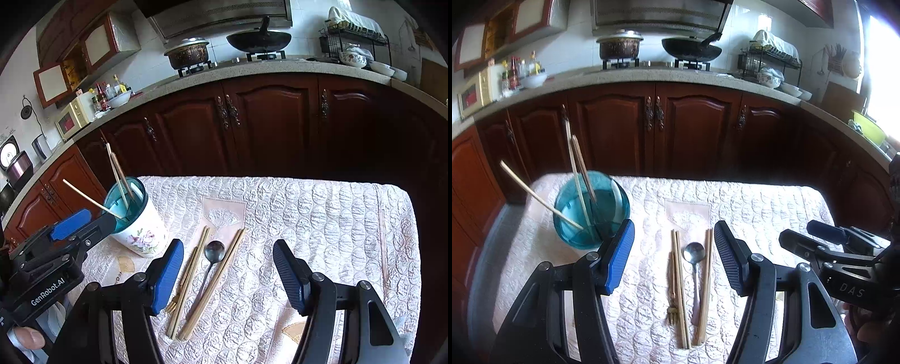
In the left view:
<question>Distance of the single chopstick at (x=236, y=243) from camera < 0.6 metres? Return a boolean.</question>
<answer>true</answer>
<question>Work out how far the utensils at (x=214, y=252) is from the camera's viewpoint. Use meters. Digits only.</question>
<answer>0.300</answer>
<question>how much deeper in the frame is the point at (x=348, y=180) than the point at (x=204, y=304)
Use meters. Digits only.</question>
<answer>0.540</answer>
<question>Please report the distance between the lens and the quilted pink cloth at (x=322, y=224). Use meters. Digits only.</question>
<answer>0.283</answer>
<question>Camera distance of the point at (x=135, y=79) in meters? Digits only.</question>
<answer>1.029</answer>
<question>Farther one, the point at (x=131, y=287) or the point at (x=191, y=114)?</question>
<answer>point at (x=191, y=114)</answer>
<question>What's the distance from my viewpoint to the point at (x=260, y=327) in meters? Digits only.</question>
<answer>0.199</answer>
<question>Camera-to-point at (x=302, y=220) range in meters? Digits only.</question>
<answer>0.300</answer>
